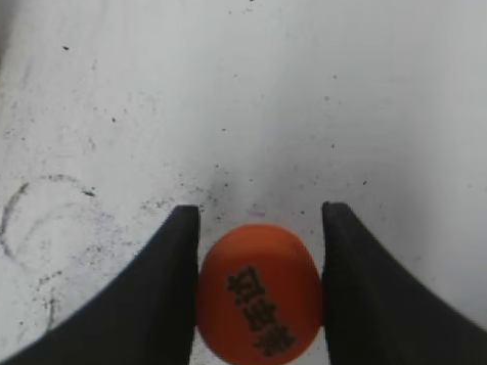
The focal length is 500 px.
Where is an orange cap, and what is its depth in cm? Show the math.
Pixel: (259, 294)
Edge pixels: (197, 297), (321, 297)
Size in pixels = 321 - 197 = 124 px
Physical size ≈ 2.7 cm
Depth = focal length * physical size / size in pixels = 500 * 2.7 / 124 = 10.9 cm
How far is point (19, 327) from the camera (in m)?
0.146
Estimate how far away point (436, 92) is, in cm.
15.4
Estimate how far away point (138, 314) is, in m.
0.076
